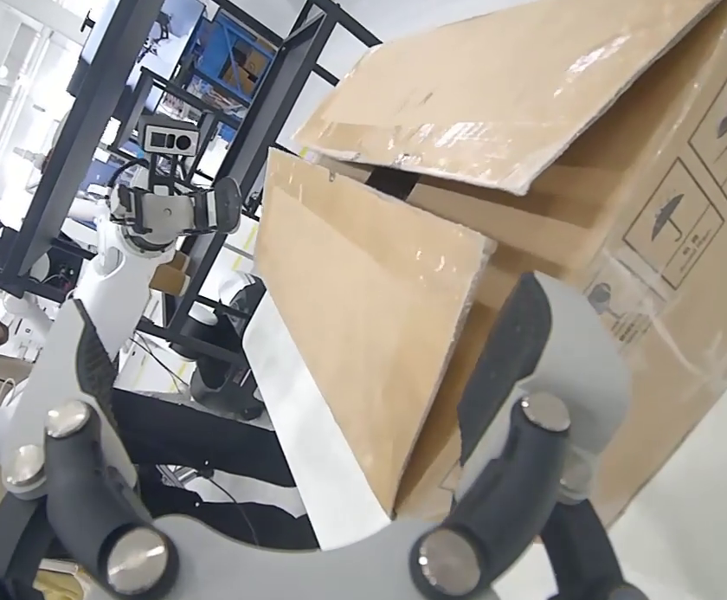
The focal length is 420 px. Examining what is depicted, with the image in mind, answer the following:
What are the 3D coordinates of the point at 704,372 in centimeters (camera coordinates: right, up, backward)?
(16.3, -3.6, -21.8)

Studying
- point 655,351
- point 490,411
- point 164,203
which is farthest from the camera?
point 164,203

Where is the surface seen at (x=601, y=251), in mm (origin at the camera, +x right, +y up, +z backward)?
(81, 16, -151)

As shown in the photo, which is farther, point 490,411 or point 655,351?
point 655,351

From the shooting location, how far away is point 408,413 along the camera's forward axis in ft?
0.548

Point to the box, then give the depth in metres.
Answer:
(551,132), 0.149 metres

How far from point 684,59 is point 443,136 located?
0.304 feet

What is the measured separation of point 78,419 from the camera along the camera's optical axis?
7.4 cm

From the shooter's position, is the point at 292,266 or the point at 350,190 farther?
the point at 292,266

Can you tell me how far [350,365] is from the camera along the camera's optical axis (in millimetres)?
216

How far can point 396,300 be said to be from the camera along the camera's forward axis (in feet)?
0.586

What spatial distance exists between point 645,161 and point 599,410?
4.08 inches

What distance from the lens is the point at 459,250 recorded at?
0.466 ft

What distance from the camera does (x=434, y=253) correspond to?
6.10 inches

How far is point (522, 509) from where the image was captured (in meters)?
0.072

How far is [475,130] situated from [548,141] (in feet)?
0.139

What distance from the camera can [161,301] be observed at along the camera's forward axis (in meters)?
0.931

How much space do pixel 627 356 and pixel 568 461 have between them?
0.401 feet
